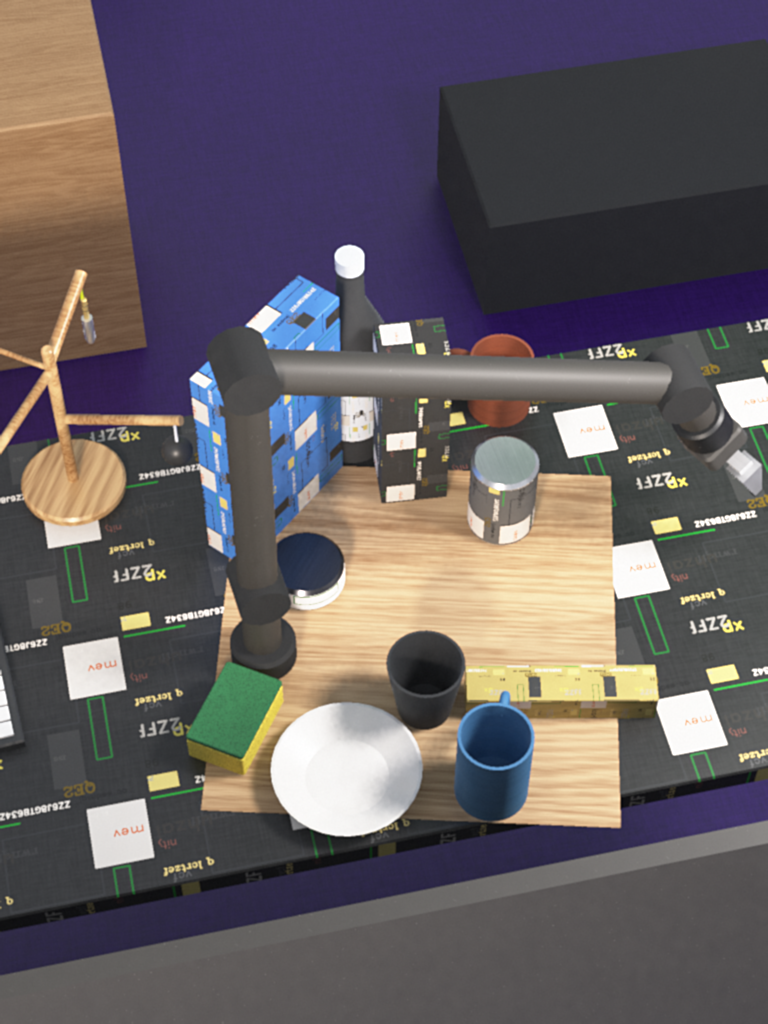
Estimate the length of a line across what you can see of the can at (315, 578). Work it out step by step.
True span ≈ 8.7 cm
Edge pixels: (302, 532), (324, 605)
Span in pixels = √((324 − 302)² + (605 − 532)²) = 76 px
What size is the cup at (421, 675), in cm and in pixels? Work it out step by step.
True span ≈ 10.1 cm
Edge pixels: (406, 723), (436, 632)
Span in pixels = √((436 − 406)² + (723 − 632)²) = 96 px
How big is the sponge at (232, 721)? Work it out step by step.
True span ≈ 10.6 cm
Edge pixels: (211, 763), (258, 672)
Span in pixels = √((258 − 211)² + (763 − 672)²) = 102 px
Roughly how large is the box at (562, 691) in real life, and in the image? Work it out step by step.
True span ≈ 20.0 cm
Edge pixels: (464, 693), (657, 691)
Span in pixels = √((657 − 464)² + (693 − 691)²) = 193 px
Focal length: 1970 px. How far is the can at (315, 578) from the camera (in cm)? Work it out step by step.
Depth = focal length × true span ÷ span in pixels = 1970 × 8.7 ÷ 76 = 225.5 cm
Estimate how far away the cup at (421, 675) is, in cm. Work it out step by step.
Depth = focal length × true span ÷ span in pixels = 1970 × 10.1 ÷ 96 = 207.3 cm
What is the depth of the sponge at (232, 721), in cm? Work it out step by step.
Depth = focal length × true span ÷ span in pixels = 1970 × 10.6 ÷ 102 = 204.7 cm
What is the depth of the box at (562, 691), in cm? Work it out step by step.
Depth = focal length × true span ÷ span in pixels = 1970 × 20.0 ÷ 193 = 204.1 cm
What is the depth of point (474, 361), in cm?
181.5
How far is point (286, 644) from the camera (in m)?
2.075
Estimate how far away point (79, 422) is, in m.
2.131
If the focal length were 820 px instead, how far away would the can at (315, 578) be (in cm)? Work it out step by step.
Depth = focal length × true span ÷ span in pixels = 820 × 8.7 ÷ 76 = 93.9 cm
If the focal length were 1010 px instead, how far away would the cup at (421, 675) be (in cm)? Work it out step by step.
Depth = focal length × true span ÷ span in pixels = 1010 × 10.1 ÷ 96 = 106.3 cm
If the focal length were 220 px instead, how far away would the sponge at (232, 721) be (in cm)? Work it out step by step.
Depth = focal length × true span ÷ span in pixels = 220 × 10.6 ÷ 102 = 22.9 cm
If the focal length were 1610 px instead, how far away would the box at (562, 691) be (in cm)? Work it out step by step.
Depth = focal length × true span ÷ span in pixels = 1610 × 20.0 ÷ 193 = 166.8 cm
